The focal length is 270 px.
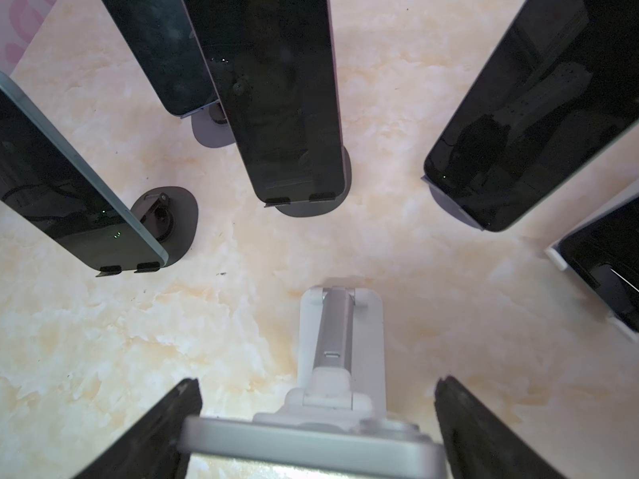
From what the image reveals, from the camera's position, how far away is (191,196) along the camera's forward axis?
0.905 feet

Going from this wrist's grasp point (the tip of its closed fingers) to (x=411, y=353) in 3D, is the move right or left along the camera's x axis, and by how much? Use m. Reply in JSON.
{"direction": "right", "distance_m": 0.072}

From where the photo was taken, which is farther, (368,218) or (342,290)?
(368,218)

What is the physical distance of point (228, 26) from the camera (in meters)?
0.135

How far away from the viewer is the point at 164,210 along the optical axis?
0.268m

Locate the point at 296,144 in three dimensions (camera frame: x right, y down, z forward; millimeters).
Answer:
(-15, -59, 178)

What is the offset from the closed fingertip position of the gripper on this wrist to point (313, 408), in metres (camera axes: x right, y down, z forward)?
(-0.001, 0.026, 0.036)

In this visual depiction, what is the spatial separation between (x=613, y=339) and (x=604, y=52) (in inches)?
6.86

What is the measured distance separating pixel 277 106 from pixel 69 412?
301mm

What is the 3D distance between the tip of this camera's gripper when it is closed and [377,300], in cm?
13.3

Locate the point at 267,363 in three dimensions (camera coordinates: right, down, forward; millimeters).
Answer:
(-43, 95, 218)

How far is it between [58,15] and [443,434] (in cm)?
67.4

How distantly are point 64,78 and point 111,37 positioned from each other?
84 mm

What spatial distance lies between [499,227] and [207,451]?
0.194 meters

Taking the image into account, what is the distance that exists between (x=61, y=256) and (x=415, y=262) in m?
0.360

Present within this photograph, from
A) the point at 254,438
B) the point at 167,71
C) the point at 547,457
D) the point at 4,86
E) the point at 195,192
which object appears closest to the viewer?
the point at 254,438

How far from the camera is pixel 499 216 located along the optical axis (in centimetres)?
17.6

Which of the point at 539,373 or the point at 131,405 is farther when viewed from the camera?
the point at 131,405

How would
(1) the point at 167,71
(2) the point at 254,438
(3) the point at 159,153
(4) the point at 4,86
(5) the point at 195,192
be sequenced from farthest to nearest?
(3) the point at 159,153 → (5) the point at 195,192 → (1) the point at 167,71 → (4) the point at 4,86 → (2) the point at 254,438

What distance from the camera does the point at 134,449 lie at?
6.5 centimetres

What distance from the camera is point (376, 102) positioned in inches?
10.74

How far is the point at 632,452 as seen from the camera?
16.8cm

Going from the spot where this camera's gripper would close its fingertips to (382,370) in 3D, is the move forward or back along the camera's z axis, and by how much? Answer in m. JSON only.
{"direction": "forward", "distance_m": 0.107}

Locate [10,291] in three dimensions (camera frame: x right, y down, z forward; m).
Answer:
(-0.326, 0.052, 0.278)

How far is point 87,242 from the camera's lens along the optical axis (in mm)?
202

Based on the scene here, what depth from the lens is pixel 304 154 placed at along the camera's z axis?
183mm

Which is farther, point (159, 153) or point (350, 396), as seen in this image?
point (159, 153)
